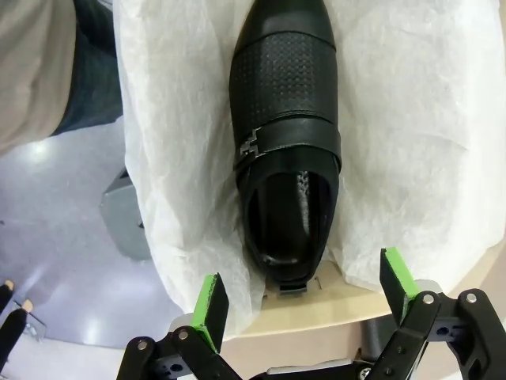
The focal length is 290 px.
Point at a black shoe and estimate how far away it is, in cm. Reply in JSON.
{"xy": [283, 74], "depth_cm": 19.1}
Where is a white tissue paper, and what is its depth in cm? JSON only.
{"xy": [422, 81], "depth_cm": 16.8}
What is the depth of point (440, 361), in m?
0.44
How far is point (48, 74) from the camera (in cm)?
27.9
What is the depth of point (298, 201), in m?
0.20
